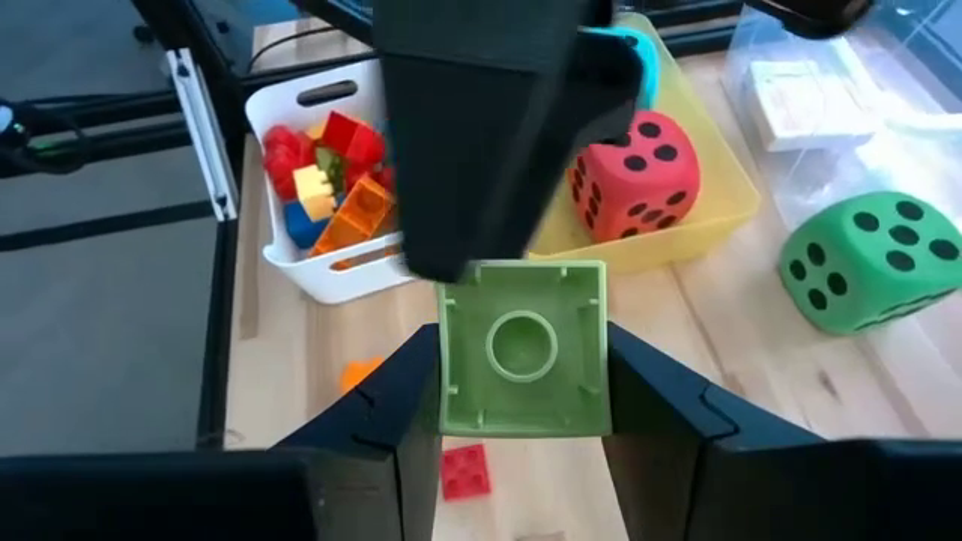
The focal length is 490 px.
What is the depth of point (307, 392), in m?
0.38
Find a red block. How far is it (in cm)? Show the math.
Pixel: (466, 483)
Opposite edges: (459, 449), (467, 496)
Span in pixels = √((467 − 459)² + (496 − 449)²) = 48 px
Physical span ≈ 3.0 cm
Distance from the camera = focal length × physical span ÷ span in pixels = 490 × 3.0 ÷ 48 = 30.6 cm
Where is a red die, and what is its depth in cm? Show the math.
Pixel: (636, 175)
Opposite edges: (581, 219), (690, 144)
Span in pixels = √((690 − 581)² + (219 − 144)²) = 132 px
Physical span ≈ 10.1 cm
Distance from the camera = focal length × physical span ÷ span in pixels = 490 × 10.1 ÷ 132 = 37.5 cm
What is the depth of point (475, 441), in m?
0.35
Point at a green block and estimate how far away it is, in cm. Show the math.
Pixel: (522, 314)
Opposite edges: (521, 260), (525, 436)
Span in pixels = √((525 − 521)² + (436 − 260)²) = 176 px
Physical span ≈ 3.2 cm
Distance from the camera = focal length × physical span ÷ span in pixels = 490 × 3.2 ÷ 176 = 8.9 cm
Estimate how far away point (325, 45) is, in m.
0.58
